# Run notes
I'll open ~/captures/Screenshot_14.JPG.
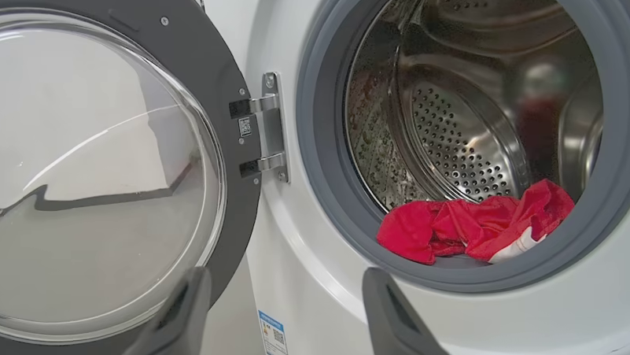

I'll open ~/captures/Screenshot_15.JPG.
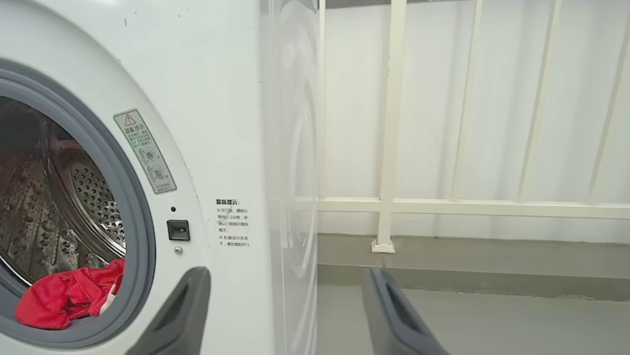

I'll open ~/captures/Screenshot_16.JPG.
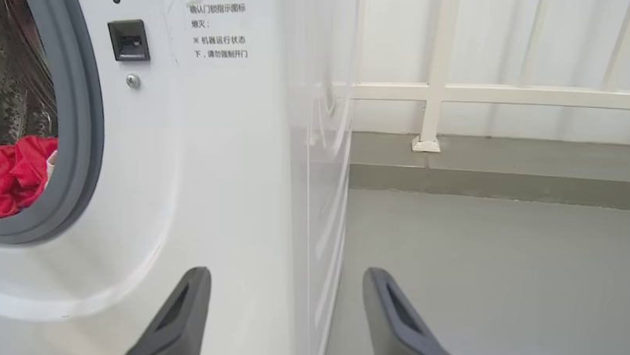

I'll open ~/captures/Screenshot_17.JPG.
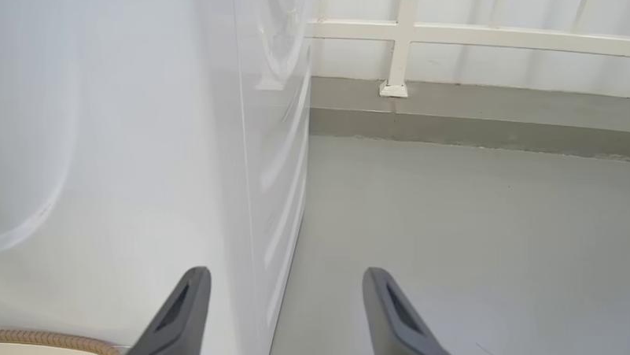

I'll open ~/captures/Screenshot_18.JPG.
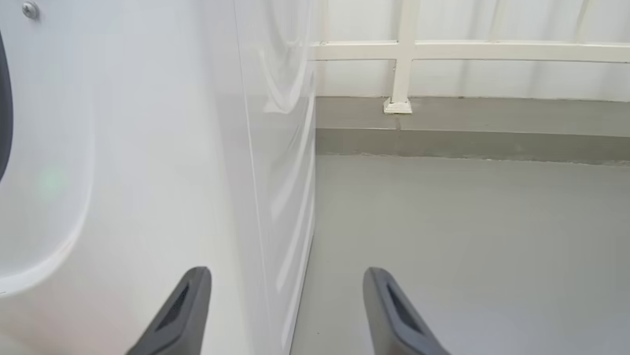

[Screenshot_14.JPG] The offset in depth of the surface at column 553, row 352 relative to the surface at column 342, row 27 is -7 cm.
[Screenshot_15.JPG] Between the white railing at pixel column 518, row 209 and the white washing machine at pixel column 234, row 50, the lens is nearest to the white washing machine.
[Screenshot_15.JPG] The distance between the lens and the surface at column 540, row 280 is 107 cm.
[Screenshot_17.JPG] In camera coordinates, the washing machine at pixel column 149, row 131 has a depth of 19 cm.
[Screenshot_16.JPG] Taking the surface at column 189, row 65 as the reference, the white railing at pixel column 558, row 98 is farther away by 75 cm.
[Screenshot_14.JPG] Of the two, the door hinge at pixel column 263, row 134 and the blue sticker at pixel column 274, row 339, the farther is the blue sticker.
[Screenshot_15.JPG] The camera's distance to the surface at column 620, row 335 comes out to 90 cm.
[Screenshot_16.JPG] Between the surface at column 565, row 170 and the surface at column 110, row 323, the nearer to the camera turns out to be the surface at column 110, row 323.
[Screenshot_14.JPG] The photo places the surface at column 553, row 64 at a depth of 59 cm.
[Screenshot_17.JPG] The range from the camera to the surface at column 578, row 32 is 93 cm.
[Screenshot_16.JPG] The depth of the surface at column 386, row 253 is 77 cm.
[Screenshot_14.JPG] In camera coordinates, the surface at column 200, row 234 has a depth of 44 cm.
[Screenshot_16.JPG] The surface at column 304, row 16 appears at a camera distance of 20 cm.
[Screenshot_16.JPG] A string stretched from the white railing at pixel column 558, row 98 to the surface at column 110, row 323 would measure 101 cm.
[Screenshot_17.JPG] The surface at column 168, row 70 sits 17 cm from the camera.
